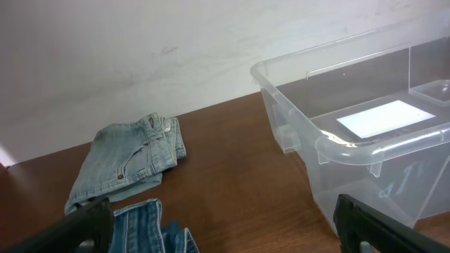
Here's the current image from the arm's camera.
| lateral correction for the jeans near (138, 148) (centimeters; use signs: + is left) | +18.1 |
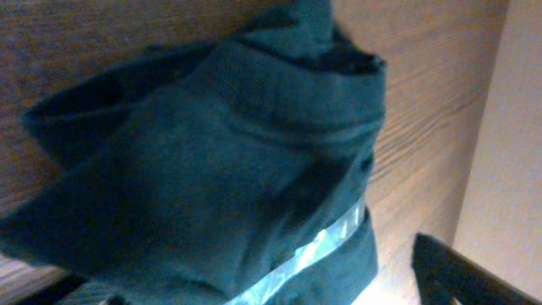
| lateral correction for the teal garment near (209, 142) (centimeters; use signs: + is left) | +1.9 |
